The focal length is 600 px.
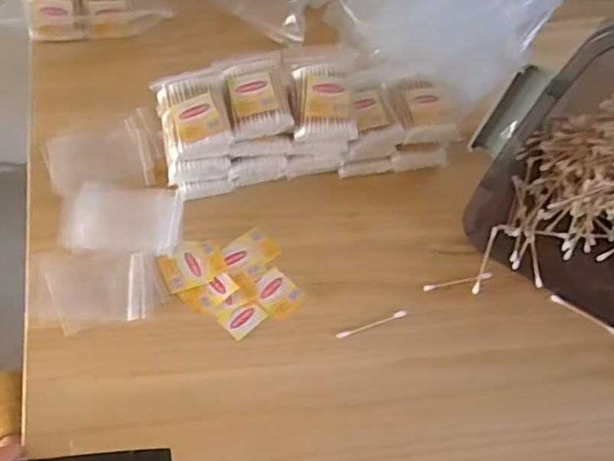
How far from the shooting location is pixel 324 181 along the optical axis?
25.41 inches

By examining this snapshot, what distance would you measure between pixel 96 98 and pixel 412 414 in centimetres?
53.8

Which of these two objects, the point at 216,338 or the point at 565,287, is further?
the point at 565,287

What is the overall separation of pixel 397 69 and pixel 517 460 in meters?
0.400

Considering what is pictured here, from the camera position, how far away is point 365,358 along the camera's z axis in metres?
0.546

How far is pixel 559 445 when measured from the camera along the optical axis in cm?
52.0

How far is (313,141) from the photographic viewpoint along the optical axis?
22.90 inches

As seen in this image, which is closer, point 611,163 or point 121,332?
point 121,332

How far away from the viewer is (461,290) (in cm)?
60.3

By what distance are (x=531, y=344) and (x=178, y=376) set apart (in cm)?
32.1

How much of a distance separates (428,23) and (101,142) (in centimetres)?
38.0

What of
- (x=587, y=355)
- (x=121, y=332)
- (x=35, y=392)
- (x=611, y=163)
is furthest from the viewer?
(x=611, y=163)

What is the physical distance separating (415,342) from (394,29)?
14.04 inches

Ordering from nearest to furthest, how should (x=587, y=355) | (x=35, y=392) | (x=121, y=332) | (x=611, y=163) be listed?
(x=35, y=392), (x=121, y=332), (x=587, y=355), (x=611, y=163)

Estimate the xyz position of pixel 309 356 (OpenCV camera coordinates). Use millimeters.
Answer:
(2, 115, 538)

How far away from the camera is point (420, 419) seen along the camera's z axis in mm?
522

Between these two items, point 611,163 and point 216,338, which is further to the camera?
point 611,163

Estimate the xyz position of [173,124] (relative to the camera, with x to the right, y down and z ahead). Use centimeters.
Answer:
(-12.0, -9.2, 54.6)

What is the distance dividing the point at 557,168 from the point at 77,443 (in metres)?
0.532

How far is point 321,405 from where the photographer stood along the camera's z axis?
0.520 metres

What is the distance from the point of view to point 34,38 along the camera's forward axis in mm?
669

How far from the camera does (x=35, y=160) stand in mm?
592

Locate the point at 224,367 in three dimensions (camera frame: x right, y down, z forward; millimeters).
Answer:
(-74, 122, 520)
